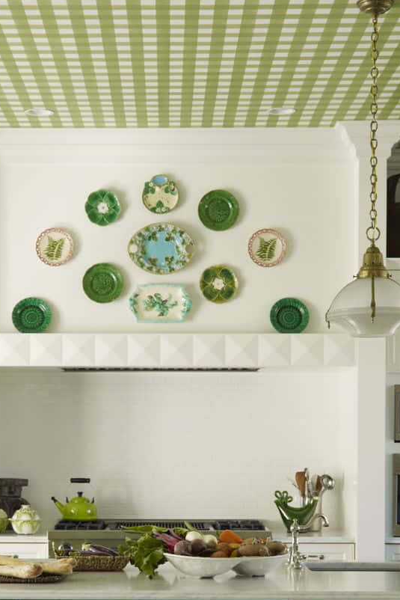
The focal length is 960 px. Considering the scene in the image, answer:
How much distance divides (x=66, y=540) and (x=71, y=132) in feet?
7.53

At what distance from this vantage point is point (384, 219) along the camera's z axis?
5418 mm

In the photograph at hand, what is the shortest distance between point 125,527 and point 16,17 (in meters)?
2.82

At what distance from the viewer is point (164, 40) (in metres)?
4.27

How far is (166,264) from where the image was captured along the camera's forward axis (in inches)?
217

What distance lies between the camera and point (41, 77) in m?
4.73

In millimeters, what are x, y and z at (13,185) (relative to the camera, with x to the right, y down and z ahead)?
(-1066, -650, 5557)

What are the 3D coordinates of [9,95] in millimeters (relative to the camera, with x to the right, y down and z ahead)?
(-975, -1041, 4992)

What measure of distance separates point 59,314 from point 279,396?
146 centimetres

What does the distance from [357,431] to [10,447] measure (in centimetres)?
211

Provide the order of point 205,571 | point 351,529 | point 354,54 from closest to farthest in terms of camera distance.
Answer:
point 205,571, point 354,54, point 351,529

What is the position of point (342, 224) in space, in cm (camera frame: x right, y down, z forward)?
(81, -43, 558)

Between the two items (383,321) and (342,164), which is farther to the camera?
(342,164)

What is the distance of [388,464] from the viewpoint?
5.34 m

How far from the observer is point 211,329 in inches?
217

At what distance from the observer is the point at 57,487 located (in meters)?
5.85

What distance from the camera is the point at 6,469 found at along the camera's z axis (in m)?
5.85

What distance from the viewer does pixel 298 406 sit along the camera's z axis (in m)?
5.92

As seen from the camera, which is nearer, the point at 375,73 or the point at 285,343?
the point at 375,73

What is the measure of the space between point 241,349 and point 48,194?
1.41 metres

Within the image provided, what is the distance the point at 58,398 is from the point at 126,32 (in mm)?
2507

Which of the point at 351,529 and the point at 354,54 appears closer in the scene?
the point at 354,54

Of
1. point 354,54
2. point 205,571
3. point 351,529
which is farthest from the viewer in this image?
point 351,529
